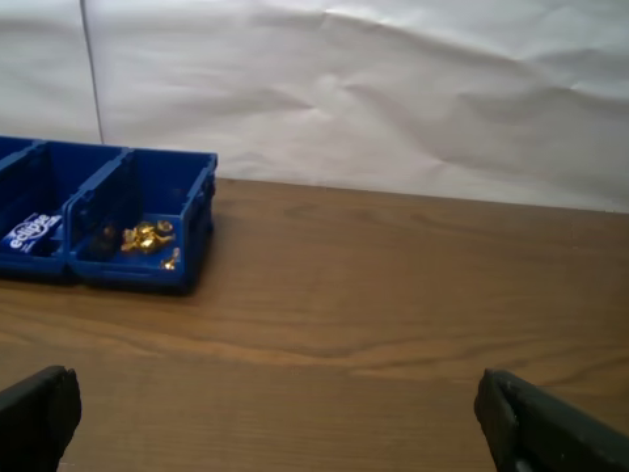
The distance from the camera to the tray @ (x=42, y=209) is 44.6 cm.
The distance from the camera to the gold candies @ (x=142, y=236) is 43.4 cm.
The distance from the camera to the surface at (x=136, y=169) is 45.5 cm.
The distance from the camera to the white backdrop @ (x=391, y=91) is 53.8 cm.
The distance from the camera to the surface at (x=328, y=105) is 54.2 cm.
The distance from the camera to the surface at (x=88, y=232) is 36.1 cm.
